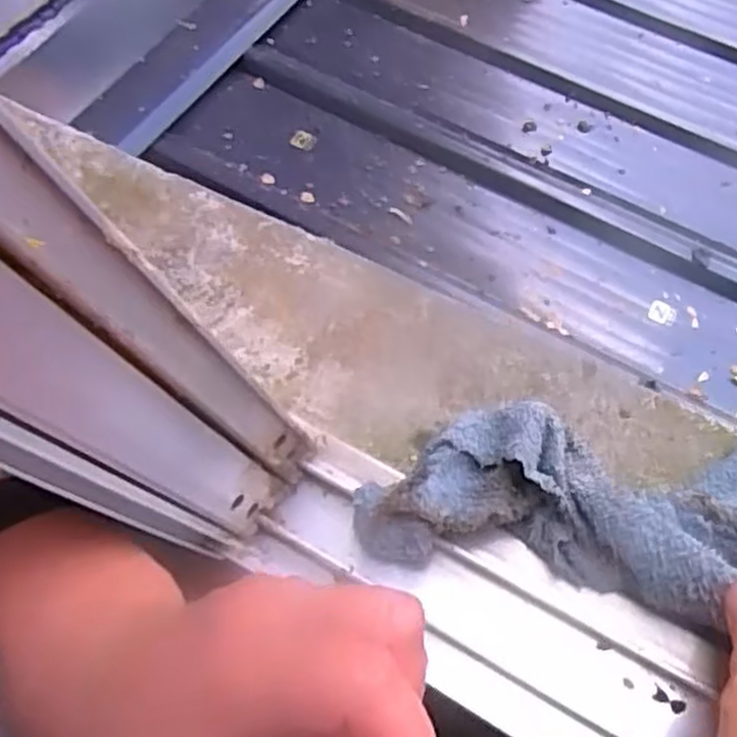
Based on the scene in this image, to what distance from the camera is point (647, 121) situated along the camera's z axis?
41.07 inches

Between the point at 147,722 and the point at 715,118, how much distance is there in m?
1.111

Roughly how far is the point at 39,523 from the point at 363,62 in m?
1.024

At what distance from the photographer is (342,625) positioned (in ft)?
0.743

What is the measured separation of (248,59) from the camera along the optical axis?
1168 mm

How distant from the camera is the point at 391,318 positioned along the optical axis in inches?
16.67

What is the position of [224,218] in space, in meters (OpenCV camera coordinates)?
(-0.089, -0.098, 0.480)

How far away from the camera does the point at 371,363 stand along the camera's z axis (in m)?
0.413

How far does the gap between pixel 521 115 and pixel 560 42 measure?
195 millimetres

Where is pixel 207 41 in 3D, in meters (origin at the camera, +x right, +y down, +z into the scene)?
(-0.263, -0.537, 1.184)

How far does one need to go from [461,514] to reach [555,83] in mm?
950

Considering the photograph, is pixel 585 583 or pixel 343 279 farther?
pixel 343 279

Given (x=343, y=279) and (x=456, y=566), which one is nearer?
(x=456, y=566)

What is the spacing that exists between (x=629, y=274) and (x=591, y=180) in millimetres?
161

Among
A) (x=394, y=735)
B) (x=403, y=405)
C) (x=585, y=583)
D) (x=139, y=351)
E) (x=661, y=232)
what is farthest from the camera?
(x=661, y=232)

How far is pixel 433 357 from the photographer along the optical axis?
0.405 meters

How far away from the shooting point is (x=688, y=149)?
101.1 centimetres

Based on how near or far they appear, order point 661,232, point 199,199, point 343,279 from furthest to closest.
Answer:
point 661,232 → point 199,199 → point 343,279

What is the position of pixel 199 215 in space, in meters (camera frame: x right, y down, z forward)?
(-0.105, -0.101, 0.488)

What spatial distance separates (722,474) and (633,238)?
27.46 inches

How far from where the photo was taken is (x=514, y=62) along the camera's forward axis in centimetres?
112.8

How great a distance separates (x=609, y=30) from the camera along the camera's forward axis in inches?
44.41

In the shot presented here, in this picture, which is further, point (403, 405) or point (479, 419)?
point (403, 405)
